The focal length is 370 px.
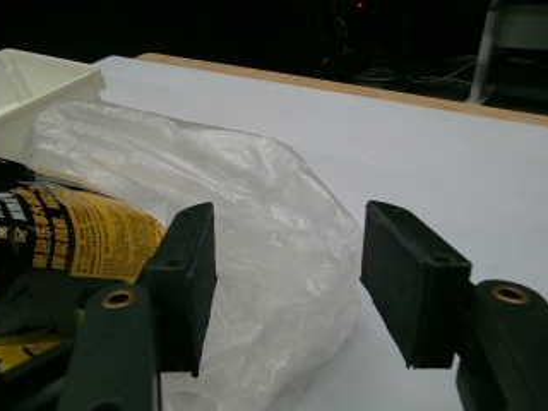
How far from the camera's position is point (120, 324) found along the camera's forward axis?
0.06 m

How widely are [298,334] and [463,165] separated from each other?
0.726 ft

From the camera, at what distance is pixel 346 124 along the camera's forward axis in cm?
40.3

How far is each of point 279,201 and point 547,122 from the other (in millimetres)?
316

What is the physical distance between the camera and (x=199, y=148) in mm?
230

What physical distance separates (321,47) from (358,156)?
1578mm

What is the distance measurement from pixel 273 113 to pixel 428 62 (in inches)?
71.89

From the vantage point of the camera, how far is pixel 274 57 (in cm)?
167.9

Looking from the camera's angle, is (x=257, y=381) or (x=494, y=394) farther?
(x=257, y=381)

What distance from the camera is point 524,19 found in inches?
54.37

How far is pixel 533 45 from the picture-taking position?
1415 millimetres

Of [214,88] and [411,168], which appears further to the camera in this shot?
[214,88]

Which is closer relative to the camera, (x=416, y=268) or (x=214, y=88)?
(x=416, y=268)

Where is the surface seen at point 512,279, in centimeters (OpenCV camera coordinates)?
(14.8, 4.6, 23.7)

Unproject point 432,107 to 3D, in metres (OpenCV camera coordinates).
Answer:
(0.177, -0.110, 0.422)

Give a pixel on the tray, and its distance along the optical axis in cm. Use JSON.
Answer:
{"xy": [0, 77], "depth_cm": 57.8}

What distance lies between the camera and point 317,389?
0.663 ft

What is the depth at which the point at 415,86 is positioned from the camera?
1.83 metres

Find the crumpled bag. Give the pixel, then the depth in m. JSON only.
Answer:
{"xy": [238, 225], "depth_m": 0.206}
